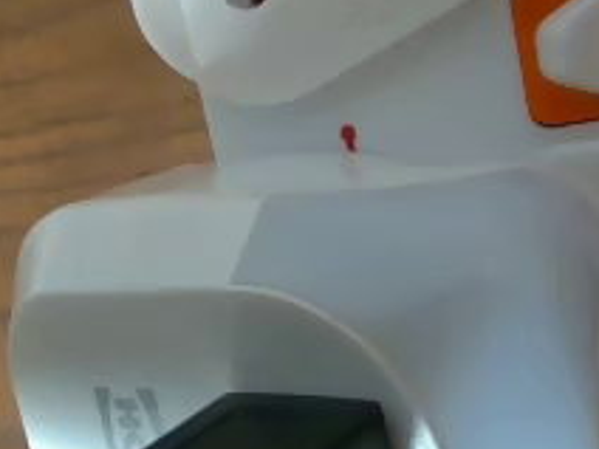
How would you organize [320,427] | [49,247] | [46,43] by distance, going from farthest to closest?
[46,43], [49,247], [320,427]

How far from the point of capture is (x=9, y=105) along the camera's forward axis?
17.6 centimetres

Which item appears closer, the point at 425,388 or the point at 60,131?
the point at 425,388

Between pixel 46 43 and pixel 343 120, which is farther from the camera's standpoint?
pixel 46 43

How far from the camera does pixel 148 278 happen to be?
0.087m

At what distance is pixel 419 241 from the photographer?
3.03 inches

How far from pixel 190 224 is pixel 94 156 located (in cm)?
8.6

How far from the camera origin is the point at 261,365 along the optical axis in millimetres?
80

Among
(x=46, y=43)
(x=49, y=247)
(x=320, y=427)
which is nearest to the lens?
(x=320, y=427)

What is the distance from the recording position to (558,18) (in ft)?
0.302

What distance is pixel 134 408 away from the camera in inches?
3.60

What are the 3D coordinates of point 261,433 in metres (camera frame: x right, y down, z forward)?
(-0.003, 0.017, 0.073)

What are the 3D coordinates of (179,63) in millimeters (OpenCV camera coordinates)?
(-15, -20, 113)

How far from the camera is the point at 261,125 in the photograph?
113 millimetres

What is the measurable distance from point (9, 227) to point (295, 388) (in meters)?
0.122

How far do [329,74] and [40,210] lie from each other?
94 mm

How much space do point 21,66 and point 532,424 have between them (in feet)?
0.422

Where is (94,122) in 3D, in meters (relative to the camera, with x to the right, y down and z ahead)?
(-0.038, -0.019, 0.165)

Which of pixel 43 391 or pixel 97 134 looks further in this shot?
pixel 97 134

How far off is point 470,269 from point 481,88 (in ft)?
0.095

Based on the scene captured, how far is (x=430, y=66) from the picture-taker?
0.099m

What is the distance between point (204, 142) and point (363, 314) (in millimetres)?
82

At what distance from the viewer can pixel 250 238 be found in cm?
8.3
